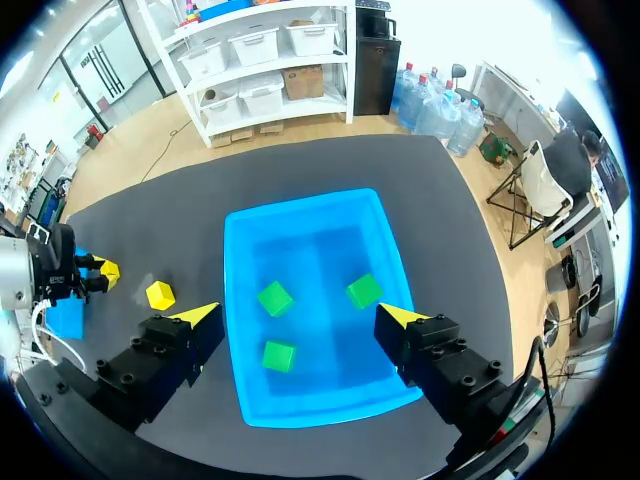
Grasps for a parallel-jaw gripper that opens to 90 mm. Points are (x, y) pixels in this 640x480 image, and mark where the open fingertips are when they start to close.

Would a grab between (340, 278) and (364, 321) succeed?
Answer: Yes

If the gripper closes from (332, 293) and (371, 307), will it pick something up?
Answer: No

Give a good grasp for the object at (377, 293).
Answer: [[347, 282], [366, 312]]

